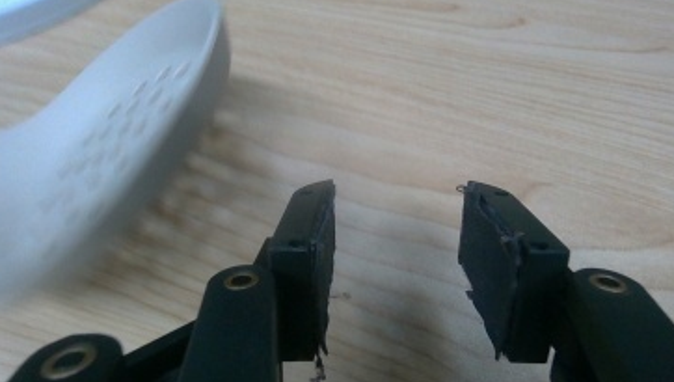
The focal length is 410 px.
How far does the camera sit from the spot at pixel (168, 274)?
[A] 130 millimetres [B] 188 millimetres
[A]
From the camera's point of view, is the spot at pixel (585, 148) or the spot at pixel (604, 243) farther away?
[A] the spot at pixel (585, 148) [B] the spot at pixel (604, 243)
[A]
What's the extra depth of the spot at pixel (242, 66) beyond the spot at pixel (552, 155), in millimetres?
31 millimetres
What is the depth value of the spot at pixel (45, 150)?
[A] 154 millimetres [B] 103 millimetres
[A]
